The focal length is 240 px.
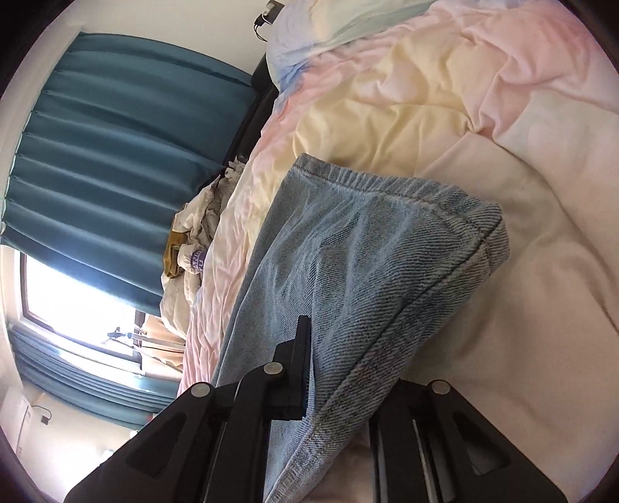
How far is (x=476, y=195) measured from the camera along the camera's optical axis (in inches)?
4.09

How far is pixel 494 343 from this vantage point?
0.082 metres

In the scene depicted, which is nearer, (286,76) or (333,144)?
(333,144)

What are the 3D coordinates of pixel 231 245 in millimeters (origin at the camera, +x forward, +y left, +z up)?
(418, 153, 28)

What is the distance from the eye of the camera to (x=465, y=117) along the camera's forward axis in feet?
0.360

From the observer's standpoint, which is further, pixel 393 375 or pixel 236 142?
pixel 236 142

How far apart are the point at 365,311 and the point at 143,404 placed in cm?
226.0

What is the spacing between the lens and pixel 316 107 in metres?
0.237

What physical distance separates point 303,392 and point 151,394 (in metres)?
2.098

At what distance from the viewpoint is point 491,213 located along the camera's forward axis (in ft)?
0.248

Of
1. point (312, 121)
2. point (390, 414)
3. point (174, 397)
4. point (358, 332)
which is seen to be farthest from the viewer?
point (174, 397)

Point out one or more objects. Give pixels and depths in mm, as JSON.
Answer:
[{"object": "hem", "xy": [398, 187], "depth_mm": 131}]

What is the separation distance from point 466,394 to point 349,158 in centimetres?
19.7

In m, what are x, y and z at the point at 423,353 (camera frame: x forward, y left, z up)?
(0.110, -0.058, -0.050)

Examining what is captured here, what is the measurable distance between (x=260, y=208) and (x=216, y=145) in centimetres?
127.0

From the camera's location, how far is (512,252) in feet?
0.277

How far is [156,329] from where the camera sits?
134.2 centimetres

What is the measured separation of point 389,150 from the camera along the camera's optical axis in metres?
0.164
